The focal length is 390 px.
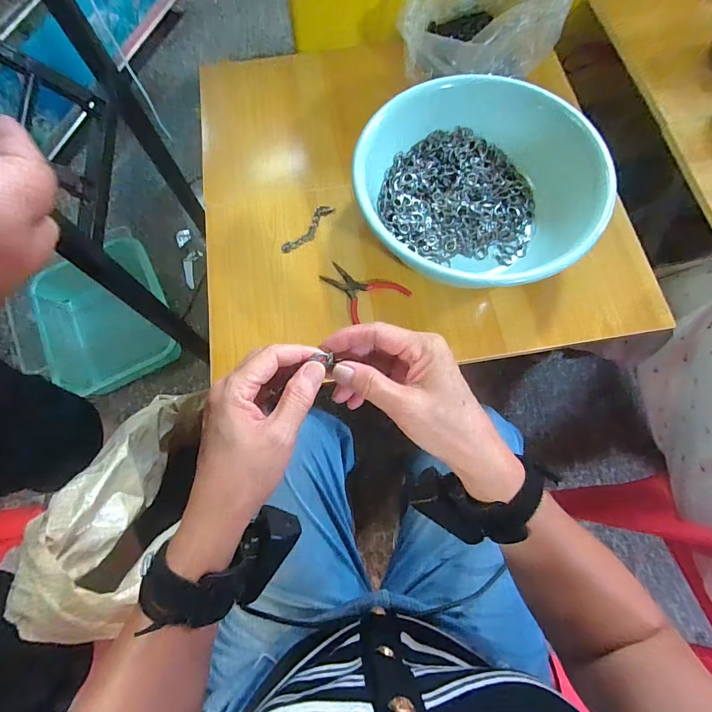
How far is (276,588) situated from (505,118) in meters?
0.661

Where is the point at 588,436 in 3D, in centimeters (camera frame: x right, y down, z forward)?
(56.8, 19.7, 94.3)

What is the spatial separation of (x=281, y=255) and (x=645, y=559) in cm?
100.0

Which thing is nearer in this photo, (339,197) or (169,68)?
(339,197)

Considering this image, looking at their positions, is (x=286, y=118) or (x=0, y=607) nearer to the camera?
(x=0, y=607)

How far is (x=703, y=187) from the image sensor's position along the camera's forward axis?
522mm

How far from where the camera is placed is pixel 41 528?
0.432 m

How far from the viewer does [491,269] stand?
516mm

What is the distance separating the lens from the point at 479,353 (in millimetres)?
486

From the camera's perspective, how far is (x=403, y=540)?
52.3cm

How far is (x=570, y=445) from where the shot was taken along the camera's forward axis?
94.3 centimetres

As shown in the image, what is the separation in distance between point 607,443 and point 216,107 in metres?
1.070

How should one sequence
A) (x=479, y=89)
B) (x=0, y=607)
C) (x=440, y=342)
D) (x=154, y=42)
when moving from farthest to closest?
(x=154, y=42) > (x=479, y=89) > (x=0, y=607) > (x=440, y=342)

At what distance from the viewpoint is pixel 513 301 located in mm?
513

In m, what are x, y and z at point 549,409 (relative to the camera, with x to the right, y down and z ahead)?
(0.485, 0.134, 0.968)

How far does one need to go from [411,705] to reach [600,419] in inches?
36.16

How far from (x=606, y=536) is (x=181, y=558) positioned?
38.38 inches

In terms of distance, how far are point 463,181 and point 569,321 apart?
0.792 feet

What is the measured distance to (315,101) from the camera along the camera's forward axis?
0.622 m

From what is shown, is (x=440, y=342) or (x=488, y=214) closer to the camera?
(x=440, y=342)

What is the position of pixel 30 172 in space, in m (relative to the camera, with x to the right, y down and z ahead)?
(-0.122, -0.069, 0.145)

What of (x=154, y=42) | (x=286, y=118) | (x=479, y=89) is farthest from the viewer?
(x=154, y=42)

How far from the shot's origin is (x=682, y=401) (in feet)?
1.874
